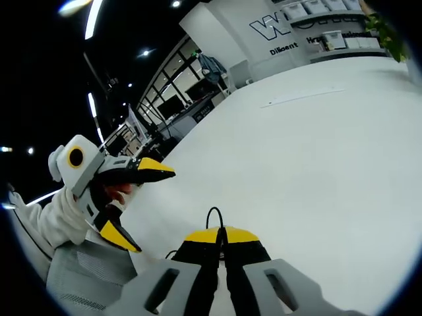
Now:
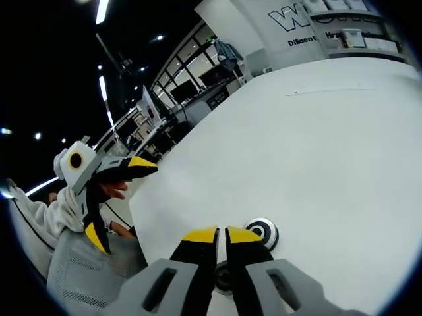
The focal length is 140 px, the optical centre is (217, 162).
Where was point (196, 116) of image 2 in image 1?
[182, 130]
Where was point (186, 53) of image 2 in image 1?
[172, 68]
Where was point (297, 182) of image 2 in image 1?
[261, 192]
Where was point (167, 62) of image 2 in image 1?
[154, 77]
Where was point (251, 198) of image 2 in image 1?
[220, 209]
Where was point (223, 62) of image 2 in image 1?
[208, 76]
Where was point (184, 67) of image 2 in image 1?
[171, 82]
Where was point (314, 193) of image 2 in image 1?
[277, 202]
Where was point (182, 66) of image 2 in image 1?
[169, 81]
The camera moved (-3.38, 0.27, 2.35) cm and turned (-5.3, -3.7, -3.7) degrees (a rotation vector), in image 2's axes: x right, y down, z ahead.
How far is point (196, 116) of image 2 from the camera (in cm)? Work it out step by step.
Match in image 1: (182, 130)
Lens distortion: small
Without the rotation = (182, 130) rotated by (5.3, 3.7, 3.7) degrees = (193, 115)
Disparity in x = 193 - 196 = -3 px, too small to triangulate
Depth: about 225.6 cm
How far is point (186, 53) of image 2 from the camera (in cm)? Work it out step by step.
Match in image 1: (172, 68)
Lens distortion: too large to triangulate
Depth: about 297.7 cm
